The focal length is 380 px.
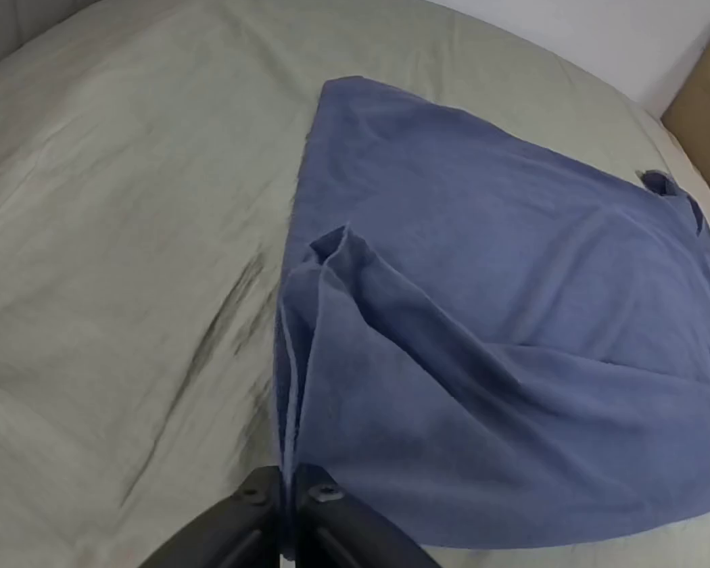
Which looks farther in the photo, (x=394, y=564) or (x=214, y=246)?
(x=214, y=246)

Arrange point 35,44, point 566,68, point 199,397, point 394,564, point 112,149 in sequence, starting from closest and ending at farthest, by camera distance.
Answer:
point 394,564 < point 199,397 < point 112,149 < point 35,44 < point 566,68

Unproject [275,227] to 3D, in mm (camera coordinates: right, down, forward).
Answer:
(-48, -35, 230)

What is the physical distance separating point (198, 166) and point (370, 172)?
0.12 m

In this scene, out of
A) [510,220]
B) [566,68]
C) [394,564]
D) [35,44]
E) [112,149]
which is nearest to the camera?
[394,564]

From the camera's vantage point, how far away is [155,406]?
152 mm

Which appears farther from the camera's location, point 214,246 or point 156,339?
point 214,246

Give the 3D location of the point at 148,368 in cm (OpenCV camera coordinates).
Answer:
(-9.7, 4.0, 16.1)

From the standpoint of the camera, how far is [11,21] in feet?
0.99

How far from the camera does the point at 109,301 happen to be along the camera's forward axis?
17.4 centimetres

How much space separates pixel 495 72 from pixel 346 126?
37.0cm

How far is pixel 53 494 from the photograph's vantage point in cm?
11.3

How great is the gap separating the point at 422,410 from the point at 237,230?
0.14 metres

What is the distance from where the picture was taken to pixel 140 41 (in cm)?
35.6

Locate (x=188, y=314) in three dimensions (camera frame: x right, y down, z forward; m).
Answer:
(-0.085, 0.015, 0.183)

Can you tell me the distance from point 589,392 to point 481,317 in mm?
85

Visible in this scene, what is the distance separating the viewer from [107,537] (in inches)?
4.44

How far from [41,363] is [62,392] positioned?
0.84 inches

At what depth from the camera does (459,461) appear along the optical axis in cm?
17.1

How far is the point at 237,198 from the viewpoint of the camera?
0.774ft

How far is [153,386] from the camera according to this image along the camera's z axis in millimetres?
157

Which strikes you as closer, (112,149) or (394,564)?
(394,564)

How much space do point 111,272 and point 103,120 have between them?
169mm
